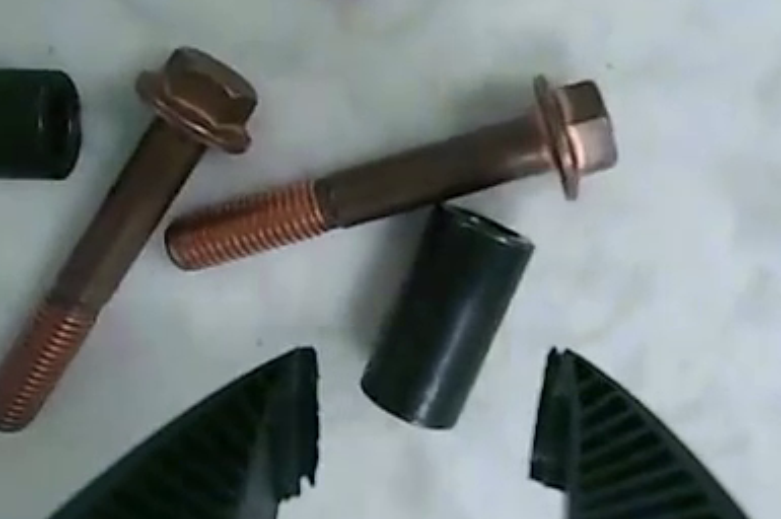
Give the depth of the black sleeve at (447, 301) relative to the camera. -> 14.2 cm
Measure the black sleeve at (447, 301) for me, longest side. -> 3.5 cm
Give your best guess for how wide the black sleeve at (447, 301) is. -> 1.6 cm
